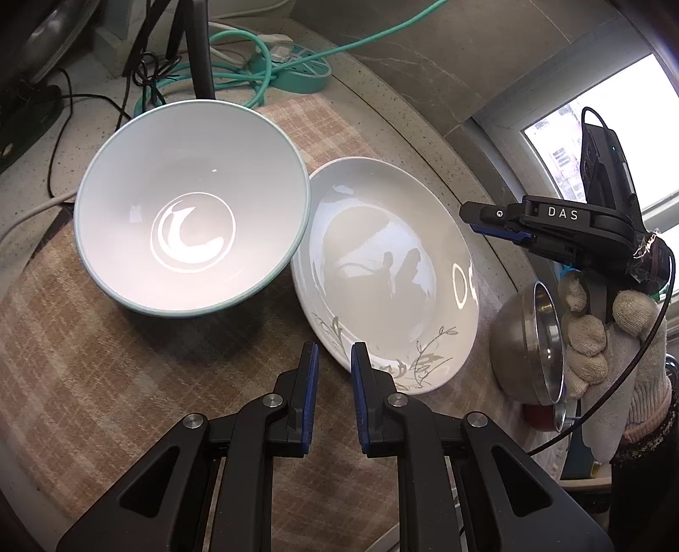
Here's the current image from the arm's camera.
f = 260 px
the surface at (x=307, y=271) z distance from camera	5.9 inches
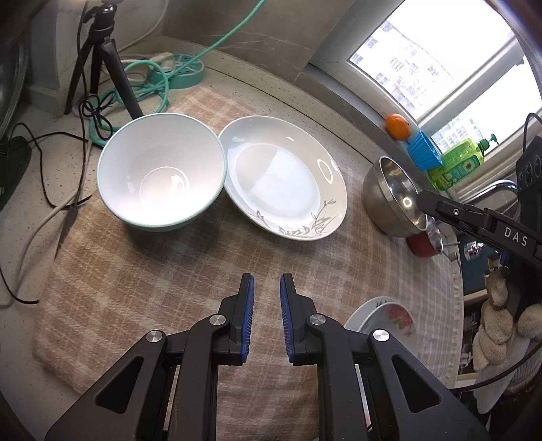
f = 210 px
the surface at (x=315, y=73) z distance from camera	15.0 inches
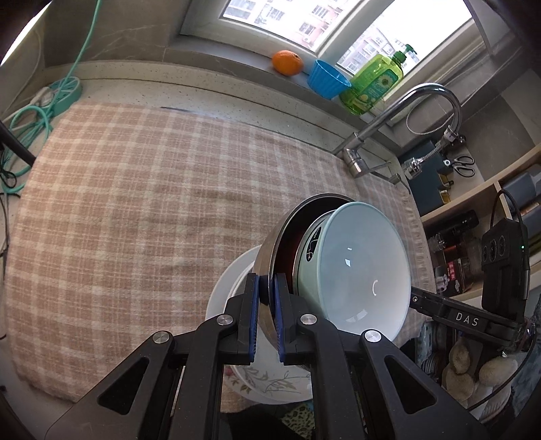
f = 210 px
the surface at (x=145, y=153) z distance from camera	9.3 inches
